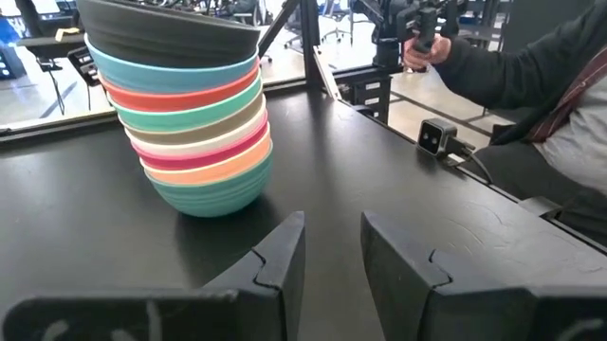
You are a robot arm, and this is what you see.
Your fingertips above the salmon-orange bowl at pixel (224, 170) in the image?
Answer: No
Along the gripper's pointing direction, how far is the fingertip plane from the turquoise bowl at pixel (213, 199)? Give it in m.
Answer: 0.208 meters
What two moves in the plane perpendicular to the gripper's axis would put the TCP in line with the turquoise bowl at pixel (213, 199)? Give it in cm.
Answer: Left by 11.1 centimeters / down by 8.5 centimeters
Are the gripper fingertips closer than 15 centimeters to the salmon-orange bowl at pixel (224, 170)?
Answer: No
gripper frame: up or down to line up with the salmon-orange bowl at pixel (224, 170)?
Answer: Down
